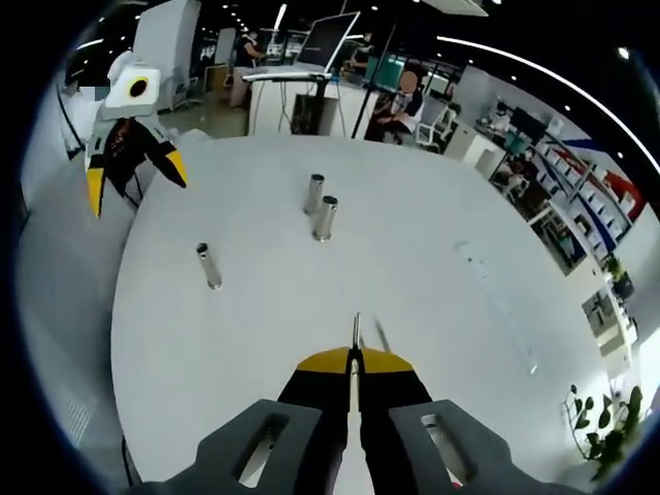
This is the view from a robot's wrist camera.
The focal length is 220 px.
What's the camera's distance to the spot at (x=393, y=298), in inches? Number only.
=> 11
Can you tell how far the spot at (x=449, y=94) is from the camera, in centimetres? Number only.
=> 386
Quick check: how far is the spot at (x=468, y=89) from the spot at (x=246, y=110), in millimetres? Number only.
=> 4942
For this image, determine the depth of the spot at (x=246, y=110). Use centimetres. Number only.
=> 260
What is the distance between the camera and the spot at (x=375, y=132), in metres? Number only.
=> 2.05
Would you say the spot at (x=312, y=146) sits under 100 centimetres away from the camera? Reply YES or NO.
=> YES
